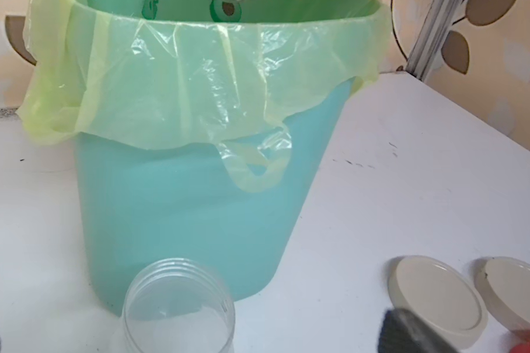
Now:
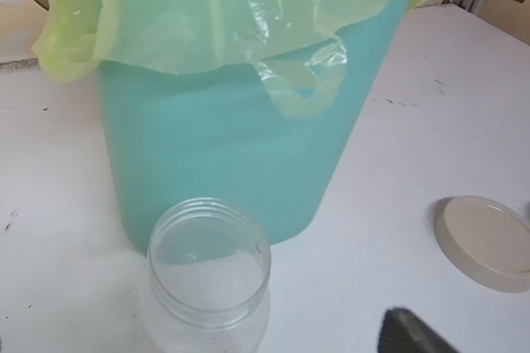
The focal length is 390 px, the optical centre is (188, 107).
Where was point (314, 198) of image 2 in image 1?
[275, 257]
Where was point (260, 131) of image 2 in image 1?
[225, 196]
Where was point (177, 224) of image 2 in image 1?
[150, 283]
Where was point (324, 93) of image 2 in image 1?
[276, 171]
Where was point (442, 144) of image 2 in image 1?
[394, 205]
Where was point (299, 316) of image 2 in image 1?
out of view
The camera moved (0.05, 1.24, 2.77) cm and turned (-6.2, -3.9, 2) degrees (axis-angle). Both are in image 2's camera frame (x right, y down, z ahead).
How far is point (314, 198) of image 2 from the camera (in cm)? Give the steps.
Same point in image 1: (275, 257)
Lens distortion: small, but non-square pixels can throw off triangulation
Estimated depth ≈ 31.5 cm
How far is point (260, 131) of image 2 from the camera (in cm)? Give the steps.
Same point in image 1: (225, 196)
Lens distortion: small, but non-square pixels can throw off triangulation
Estimated depth ≈ 23.3 cm
